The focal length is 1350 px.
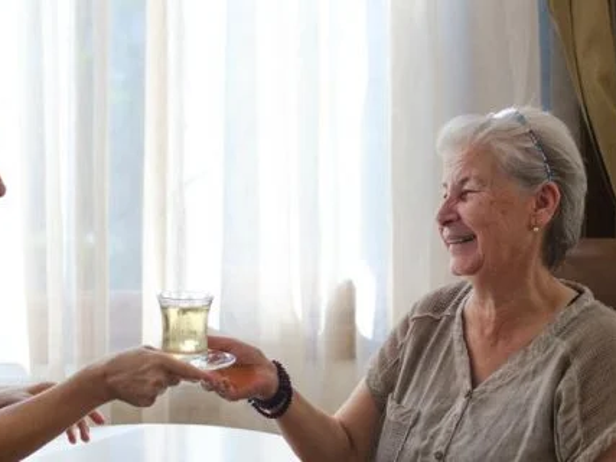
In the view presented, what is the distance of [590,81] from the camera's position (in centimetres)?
294

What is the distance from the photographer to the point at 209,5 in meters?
2.94

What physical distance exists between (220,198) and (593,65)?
33.7 inches

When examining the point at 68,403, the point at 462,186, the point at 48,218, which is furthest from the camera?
the point at 48,218

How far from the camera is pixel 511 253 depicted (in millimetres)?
2081

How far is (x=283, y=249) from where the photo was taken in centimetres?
298

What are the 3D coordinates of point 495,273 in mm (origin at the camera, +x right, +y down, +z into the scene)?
(286, 65, 2086)

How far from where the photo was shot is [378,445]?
85.9 inches

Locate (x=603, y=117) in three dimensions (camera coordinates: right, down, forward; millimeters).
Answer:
(634, -243, 2944)

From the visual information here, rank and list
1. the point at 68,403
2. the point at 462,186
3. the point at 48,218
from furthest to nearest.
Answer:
the point at 48,218, the point at 462,186, the point at 68,403

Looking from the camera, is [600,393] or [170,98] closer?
[600,393]

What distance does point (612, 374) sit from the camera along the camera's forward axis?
1919 mm

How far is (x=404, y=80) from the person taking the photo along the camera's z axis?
2.95 meters

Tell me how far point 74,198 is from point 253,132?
419 millimetres

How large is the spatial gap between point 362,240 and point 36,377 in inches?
31.3

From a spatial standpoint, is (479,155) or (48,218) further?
(48,218)

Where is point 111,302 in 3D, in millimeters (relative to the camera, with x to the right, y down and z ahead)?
(-448, 163, 3063)

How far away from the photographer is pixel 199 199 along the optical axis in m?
2.99

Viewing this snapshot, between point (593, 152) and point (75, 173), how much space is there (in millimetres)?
1158

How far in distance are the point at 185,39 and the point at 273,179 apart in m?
0.36

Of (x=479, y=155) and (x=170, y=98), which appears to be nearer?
(x=479, y=155)

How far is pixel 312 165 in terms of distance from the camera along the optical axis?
9.73ft

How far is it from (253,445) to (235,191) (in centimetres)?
78
